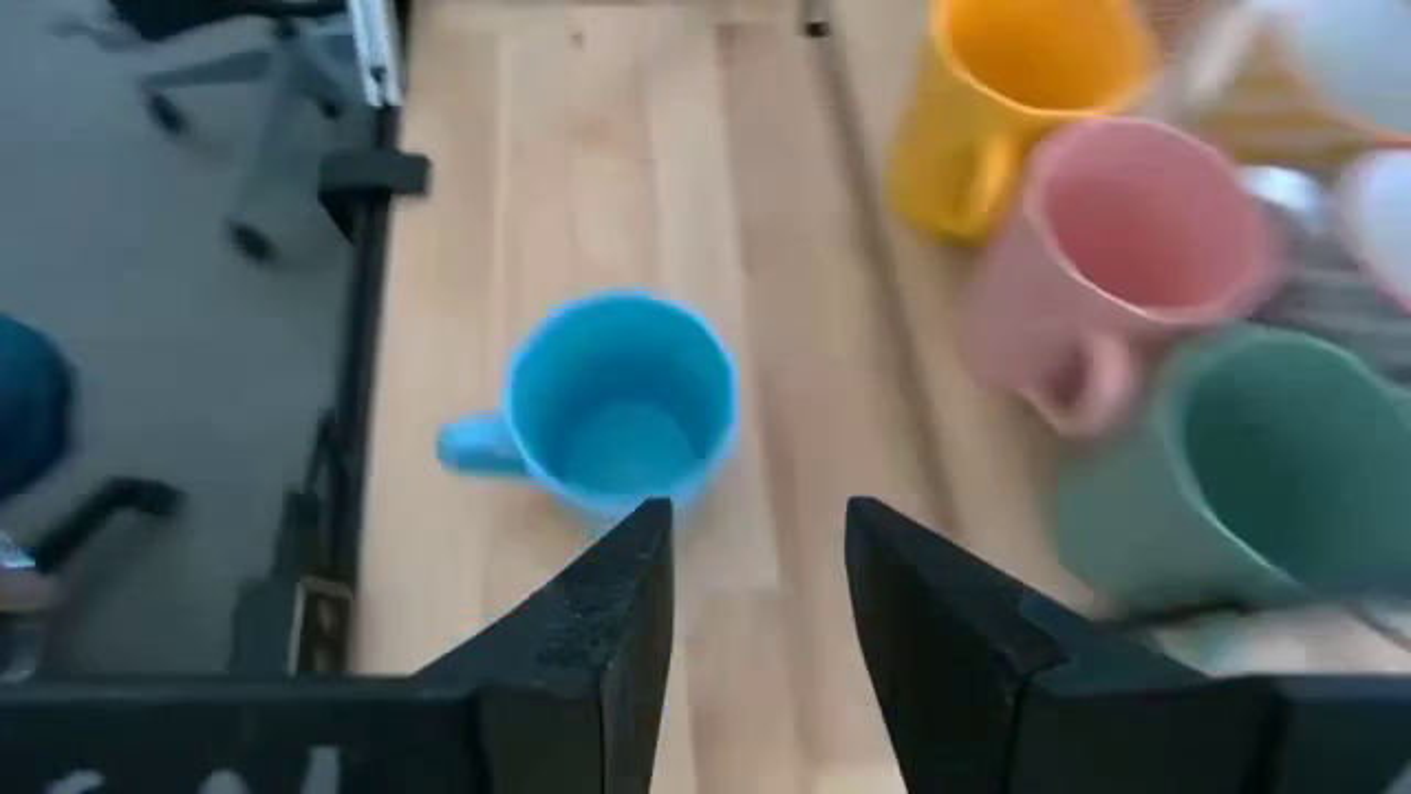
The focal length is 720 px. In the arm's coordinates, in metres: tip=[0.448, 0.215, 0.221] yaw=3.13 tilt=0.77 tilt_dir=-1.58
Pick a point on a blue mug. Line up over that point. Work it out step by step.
Blue mug: pixel (622, 406)
Where the gripper would land: (718, 646)
Gap right in the picture ~ -0.046 m
Gap up in the picture ~ 0.107 m
Picture right, in the arm's axes = (cos(yaw), sin(yaw)) = (cos(3.13), sin(3.13)) = (-1.000, 0.012)
Picture up, in the arm's axes = (-sin(yaw), cos(yaw)) = (-0.012, -1.000)
Move = gap right * picture right + gap up * picture up = -0.046 * (-1.000, 0.012) + 0.107 * (-0.012, -1.000) = (0.045, -0.108) m
Target = tip + move = (0.448, 0.215) + (0.045, -0.108) = (0.493, 0.107) m
Length of the move = sqrt(0.045**2 + (-0.108)**2) = 0.117 m
Lined up to begin with (within 0.02 m)? 0.117 >= 0.02, so no
